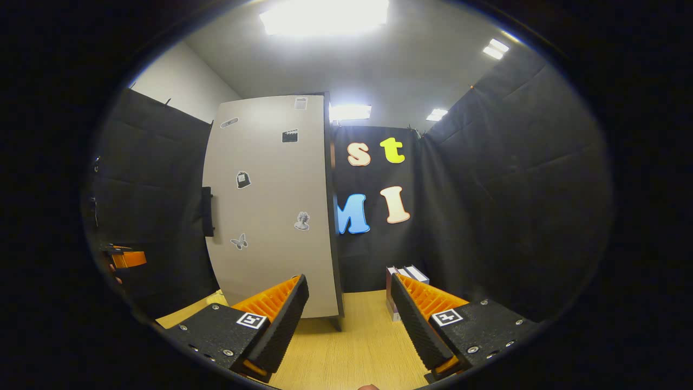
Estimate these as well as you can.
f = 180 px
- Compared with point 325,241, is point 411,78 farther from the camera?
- Yes.
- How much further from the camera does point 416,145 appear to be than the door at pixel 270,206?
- Roughly 33 centimeters.
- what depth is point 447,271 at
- Its depth is about 32 centimeters.
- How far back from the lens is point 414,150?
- That's 48 centimeters.
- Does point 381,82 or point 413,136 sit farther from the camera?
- Farther: point 381,82
